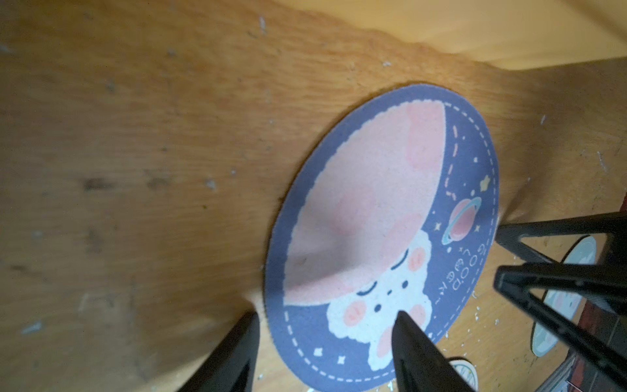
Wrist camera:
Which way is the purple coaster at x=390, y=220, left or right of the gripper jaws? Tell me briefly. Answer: Right, I think.
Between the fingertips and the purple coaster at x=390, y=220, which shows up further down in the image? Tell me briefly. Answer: The fingertips are further down in the image.
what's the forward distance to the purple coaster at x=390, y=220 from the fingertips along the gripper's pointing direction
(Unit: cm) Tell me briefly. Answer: Roughly 3.5cm ahead of the tips.
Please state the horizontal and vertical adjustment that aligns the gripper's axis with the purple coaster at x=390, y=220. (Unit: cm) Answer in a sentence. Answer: The gripper should go 3.9cm right and 2.5cm up.
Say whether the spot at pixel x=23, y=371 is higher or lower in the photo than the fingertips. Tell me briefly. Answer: The spot at pixel x=23, y=371 is lower in the photo.
